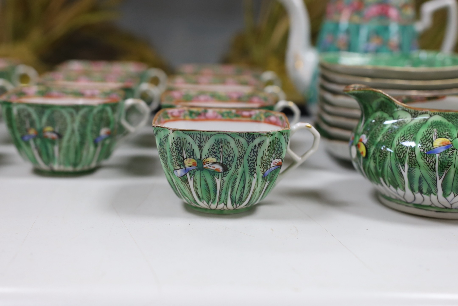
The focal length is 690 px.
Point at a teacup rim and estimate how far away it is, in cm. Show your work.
Pixel: (214, 109)
Endpoints: (153, 117), (288, 121)
Apparent span = √((288 - 153)² + (121 - 117)²) = 135 px
Physical span ≈ 8.6 cm
Distance = focal length · physical span / apparent span = 690 · 8.6 / 135 = 44.0 cm
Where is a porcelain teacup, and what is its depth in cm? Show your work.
Pixel: (225, 154)
Endpoints: (159, 155), (317, 147)
Apparent span = √((317 - 159)² + (155 - 147)²) = 158 px
Physical span ≈ 9.4 cm
Distance = focal length · physical span / apparent span = 690 · 9.4 / 158 = 41.1 cm
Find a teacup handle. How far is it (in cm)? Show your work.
Pixel: (307, 153)
Endpoints: (277, 180), (311, 125)
Apparent span = √((311 - 277)² + (180 - 125)²) = 65 px
Physical span ≈ 4.1 cm
Distance = focal length · physical span / apparent span = 690 · 4.1 / 65 = 43.5 cm
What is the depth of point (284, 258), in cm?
37.7
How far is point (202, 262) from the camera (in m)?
0.37
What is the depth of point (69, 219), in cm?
41.8
